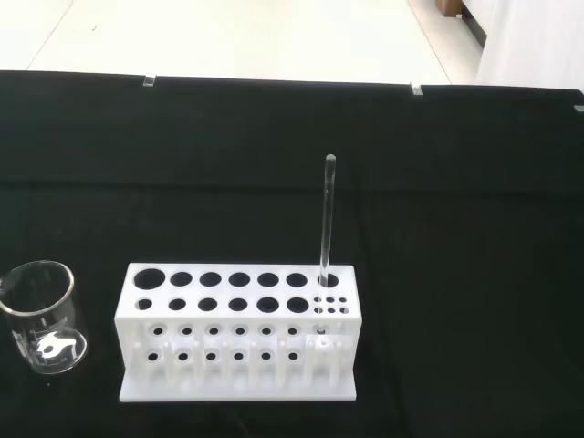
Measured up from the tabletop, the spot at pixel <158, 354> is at 4.7 centimetres.
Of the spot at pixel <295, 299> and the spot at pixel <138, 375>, the spot at pixel <295, 299> is higher.
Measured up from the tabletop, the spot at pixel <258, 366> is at 3.2 centimetres.
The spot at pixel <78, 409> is 0.0 centimetres above the tabletop.
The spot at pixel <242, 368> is 2.8 centimetres above the tabletop.
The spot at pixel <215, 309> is 9.0 centimetres above the tabletop.
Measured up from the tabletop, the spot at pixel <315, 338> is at 6.2 centimetres.
